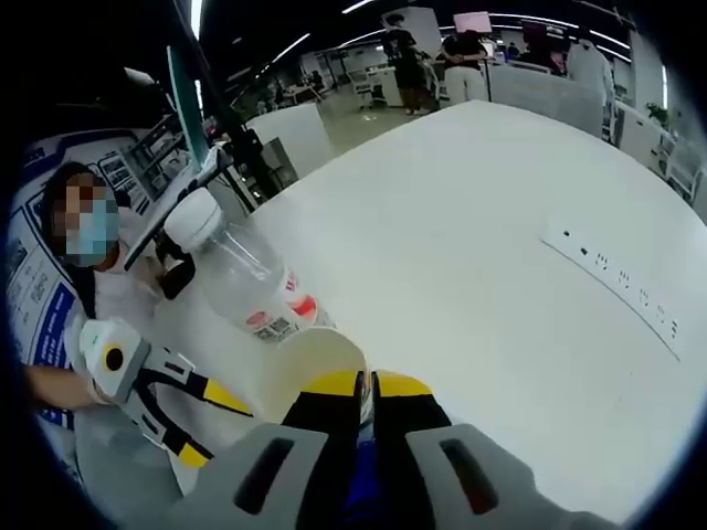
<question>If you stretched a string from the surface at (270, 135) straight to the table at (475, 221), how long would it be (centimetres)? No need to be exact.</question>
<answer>That's roughly 174 cm.</answer>
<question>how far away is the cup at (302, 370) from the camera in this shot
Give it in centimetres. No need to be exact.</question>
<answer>About 14 cm.</answer>
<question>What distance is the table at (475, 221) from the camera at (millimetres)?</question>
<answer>It's roughly 263 mm from the lens.</answer>
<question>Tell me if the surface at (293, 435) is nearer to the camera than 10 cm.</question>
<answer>yes</answer>
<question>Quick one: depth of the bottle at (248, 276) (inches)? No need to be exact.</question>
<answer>The depth is 5 in.</answer>
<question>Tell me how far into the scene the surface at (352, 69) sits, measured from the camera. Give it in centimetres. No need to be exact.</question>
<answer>Maybe 323 cm.</answer>
